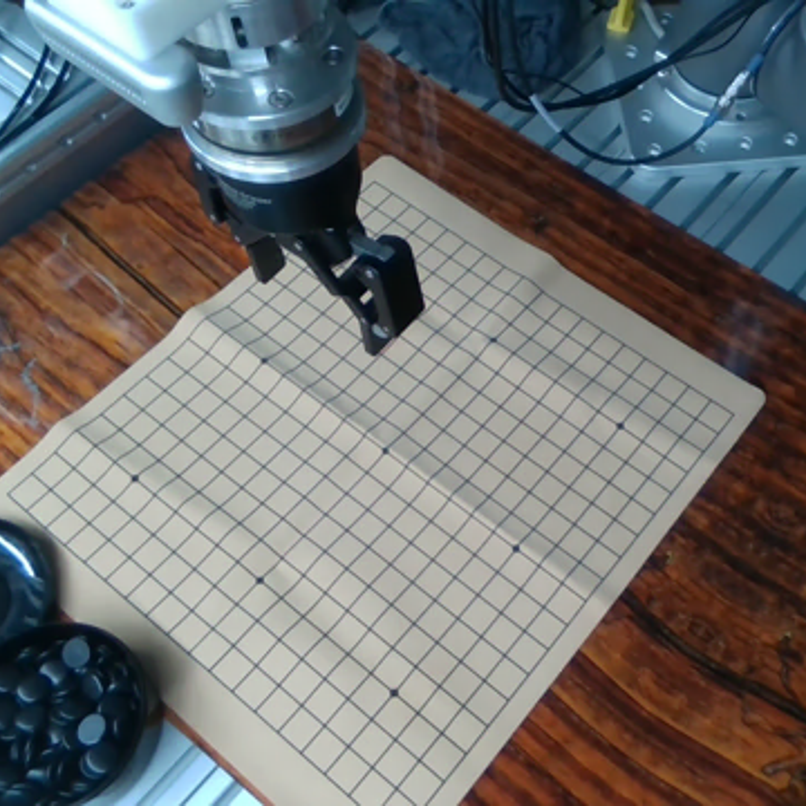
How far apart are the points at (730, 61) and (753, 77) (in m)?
0.028
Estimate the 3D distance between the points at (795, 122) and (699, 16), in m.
0.131
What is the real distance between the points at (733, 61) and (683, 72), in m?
0.073
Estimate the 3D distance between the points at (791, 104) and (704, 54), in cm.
10.6
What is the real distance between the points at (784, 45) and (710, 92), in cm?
11.2
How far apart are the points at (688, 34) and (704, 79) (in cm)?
4.5
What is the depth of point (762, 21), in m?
0.901
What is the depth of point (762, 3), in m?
0.899
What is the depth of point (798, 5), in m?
0.889
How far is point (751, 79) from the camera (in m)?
0.933
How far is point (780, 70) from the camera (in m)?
0.901
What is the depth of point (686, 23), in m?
0.961
